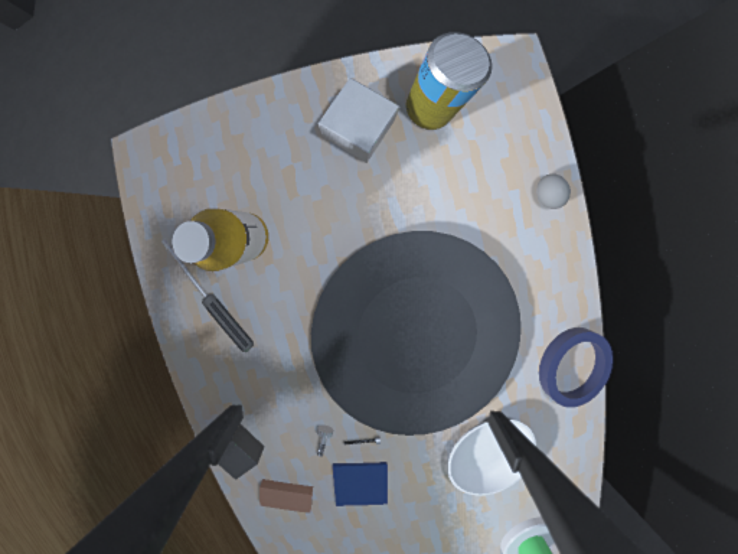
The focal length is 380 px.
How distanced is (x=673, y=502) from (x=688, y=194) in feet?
2.226

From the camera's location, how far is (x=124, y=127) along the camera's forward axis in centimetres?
112.7

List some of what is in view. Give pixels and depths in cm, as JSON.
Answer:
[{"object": "can", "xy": [447, 80], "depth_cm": 25.7}, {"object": "block", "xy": [358, 120], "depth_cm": 33.2}, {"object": "plate", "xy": [415, 332], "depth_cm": 41.4}, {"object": "screwdriver", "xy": [216, 309], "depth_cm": 38.8}, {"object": "bottle", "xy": [221, 238], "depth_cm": 27.5}, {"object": "cube", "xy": [241, 453], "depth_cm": 38.5}]

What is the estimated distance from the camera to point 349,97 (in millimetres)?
329

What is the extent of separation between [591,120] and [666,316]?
0.435 m

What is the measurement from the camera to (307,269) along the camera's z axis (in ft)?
1.325

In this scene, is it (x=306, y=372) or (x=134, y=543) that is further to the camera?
(x=306, y=372)

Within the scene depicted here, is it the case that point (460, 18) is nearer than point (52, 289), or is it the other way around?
point (52, 289)

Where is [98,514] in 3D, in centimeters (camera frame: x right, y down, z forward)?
(-39.9, 35.0, 38.3)

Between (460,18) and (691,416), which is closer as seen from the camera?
(691,416)

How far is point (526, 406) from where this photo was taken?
1.434 feet

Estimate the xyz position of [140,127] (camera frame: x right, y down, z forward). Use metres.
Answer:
(-0.273, -0.178, 0.374)

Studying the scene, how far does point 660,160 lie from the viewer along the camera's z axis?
0.507 meters

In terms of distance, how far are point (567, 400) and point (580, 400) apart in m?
0.021

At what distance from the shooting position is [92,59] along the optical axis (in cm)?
107.6

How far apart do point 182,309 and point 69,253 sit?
0.307 m

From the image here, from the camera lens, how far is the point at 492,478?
43.6 cm

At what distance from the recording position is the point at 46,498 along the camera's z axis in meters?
0.303
